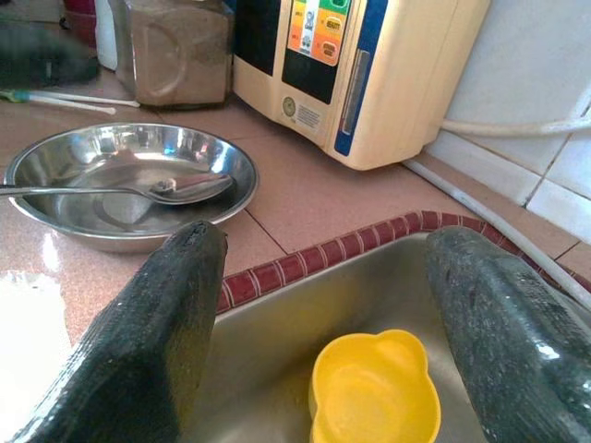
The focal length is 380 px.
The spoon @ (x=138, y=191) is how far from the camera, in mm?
~274 millimetres
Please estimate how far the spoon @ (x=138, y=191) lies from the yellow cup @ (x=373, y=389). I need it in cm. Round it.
~25 centimetres
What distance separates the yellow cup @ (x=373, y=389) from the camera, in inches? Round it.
~12 inches
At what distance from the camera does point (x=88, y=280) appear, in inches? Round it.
~9 inches
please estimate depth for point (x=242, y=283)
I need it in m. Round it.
~0.24 metres
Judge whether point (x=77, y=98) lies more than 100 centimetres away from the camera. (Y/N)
N
